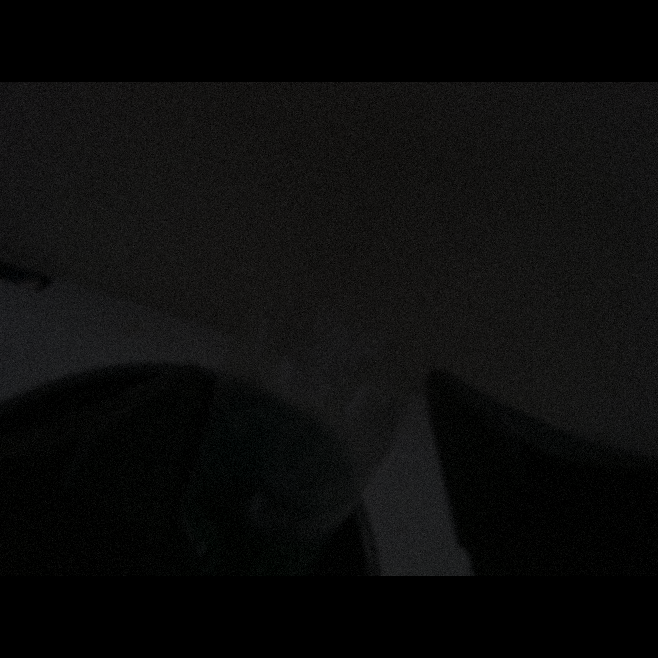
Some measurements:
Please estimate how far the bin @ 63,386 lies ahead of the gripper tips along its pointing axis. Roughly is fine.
approximately 0.04 m

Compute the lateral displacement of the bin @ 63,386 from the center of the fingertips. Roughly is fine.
left by 0.15 m

